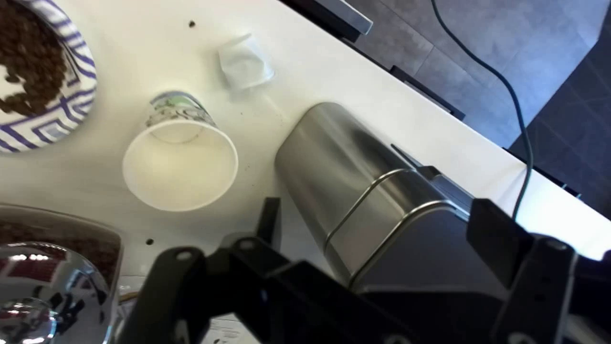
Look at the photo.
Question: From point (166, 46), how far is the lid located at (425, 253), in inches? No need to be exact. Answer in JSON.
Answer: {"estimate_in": 12}

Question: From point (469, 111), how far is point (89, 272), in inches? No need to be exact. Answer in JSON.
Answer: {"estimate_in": 71}

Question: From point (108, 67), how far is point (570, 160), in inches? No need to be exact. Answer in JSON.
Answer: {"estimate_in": 108}

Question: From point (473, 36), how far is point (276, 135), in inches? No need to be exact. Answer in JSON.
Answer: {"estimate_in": 56}

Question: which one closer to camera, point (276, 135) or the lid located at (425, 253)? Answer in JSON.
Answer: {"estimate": "lid located at (425, 253)"}

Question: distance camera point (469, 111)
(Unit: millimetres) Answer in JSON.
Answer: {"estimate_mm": 1745}

